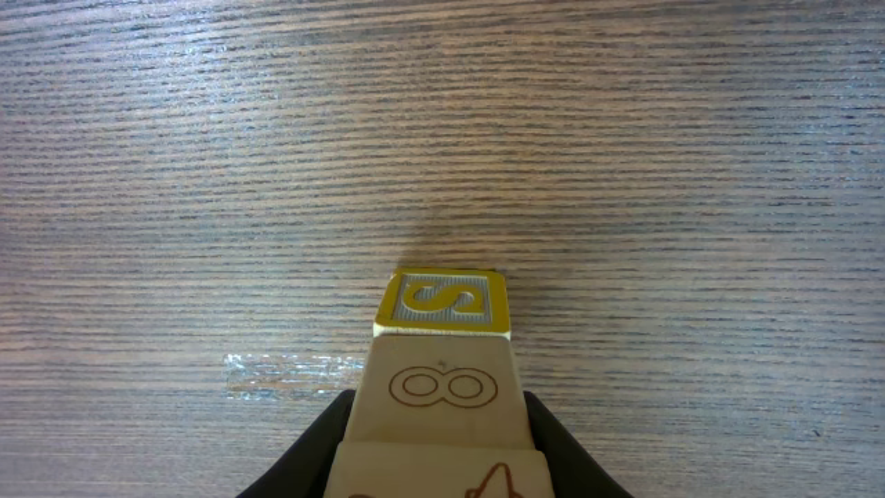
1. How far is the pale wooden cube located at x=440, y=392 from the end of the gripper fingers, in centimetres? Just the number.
1.7
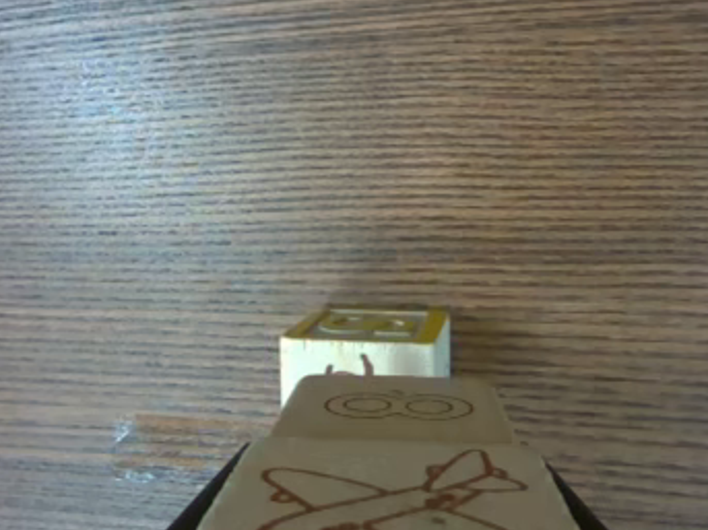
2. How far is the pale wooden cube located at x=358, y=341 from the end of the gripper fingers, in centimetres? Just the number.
3.4
